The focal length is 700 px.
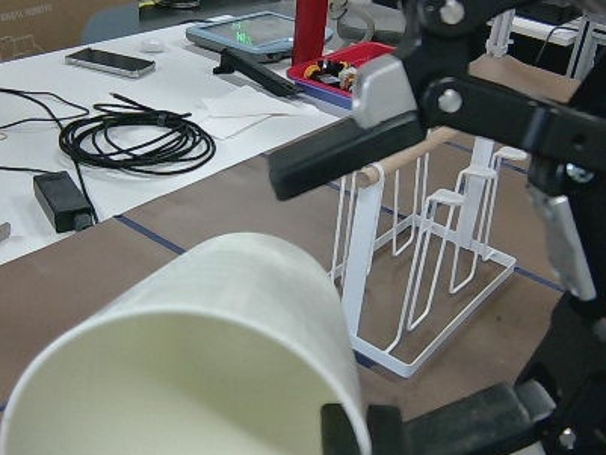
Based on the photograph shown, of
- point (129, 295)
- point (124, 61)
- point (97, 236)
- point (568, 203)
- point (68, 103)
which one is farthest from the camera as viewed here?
point (124, 61)

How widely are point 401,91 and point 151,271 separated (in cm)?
55.3

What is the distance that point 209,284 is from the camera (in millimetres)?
158

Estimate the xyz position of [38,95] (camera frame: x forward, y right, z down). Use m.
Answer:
(1.220, -0.460, -0.229)

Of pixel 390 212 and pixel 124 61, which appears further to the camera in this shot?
pixel 124 61

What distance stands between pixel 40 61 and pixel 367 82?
4.351 ft

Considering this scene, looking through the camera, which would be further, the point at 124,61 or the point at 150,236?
the point at 124,61

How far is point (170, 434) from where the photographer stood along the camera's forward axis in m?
0.20

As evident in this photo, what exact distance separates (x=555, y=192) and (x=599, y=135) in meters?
0.02

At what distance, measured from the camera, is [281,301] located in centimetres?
16.0

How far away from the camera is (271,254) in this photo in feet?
0.64

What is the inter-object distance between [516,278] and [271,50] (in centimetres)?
88.0

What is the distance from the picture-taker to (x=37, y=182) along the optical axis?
3.018ft

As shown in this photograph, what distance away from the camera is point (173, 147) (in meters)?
1.08

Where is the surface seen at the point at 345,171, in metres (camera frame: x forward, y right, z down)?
(0.188, 0.011, -0.015)

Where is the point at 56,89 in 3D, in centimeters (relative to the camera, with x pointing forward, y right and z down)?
(125.4, -44.1, -24.7)

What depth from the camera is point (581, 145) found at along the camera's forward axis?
186 mm

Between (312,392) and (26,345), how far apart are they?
1.490ft

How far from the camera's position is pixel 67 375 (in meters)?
0.17

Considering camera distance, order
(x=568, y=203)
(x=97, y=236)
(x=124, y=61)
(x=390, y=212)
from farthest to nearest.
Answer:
(x=124, y=61), (x=390, y=212), (x=97, y=236), (x=568, y=203)

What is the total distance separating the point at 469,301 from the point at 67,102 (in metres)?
0.82

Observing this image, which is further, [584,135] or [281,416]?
[281,416]

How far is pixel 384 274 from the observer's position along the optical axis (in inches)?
28.88
